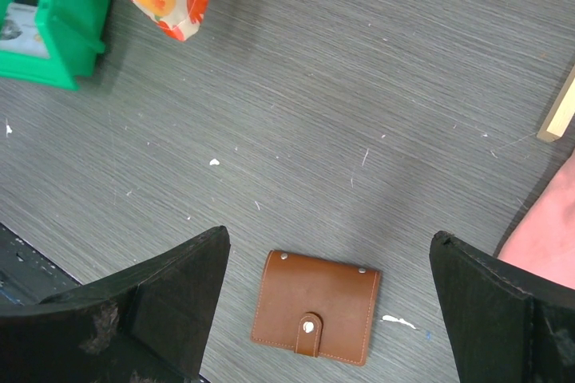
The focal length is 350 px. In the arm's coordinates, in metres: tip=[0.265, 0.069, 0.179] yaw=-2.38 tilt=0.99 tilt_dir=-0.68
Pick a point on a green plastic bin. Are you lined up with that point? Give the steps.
Green plastic bin: pixel (69, 19)
Going straight down, the gripper lands at: (366, 235)
Gap right in the image ~ -0.273 m
Gap up in the image ~ 0.202 m
Image right, in the arm's axes = (cos(yaw), sin(yaw)) = (cos(-2.38), sin(-2.38)) = (-0.724, -0.690)
Image up, in the arm's axes = (-sin(yaw), cos(yaw)) = (0.690, -0.724)
Move = gap right * image right + gap up * image up = -0.273 * (-0.724, -0.690) + 0.202 * (0.690, -0.724) = (0.337, 0.042) m
New position = tip + move = (0.265, 0.069) + (0.337, 0.042) = (0.602, 0.111) m
Distance to move = sqrt(0.337**2 + 0.042**2) = 0.340 m
Lined up (within 0.02 m)? 0.340 >= 0.02, so no
